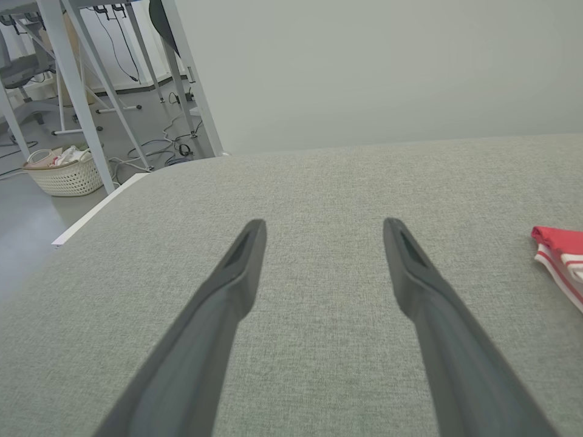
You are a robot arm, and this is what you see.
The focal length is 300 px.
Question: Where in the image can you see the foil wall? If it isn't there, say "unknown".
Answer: unknown

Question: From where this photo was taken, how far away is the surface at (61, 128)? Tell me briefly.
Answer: Looks like 234.9 centimeters.

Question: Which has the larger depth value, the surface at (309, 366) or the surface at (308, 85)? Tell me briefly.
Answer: Farther: the surface at (308, 85)

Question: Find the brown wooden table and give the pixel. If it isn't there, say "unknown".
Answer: unknown

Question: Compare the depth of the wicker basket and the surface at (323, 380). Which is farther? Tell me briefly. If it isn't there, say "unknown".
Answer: That would be the wicker basket.

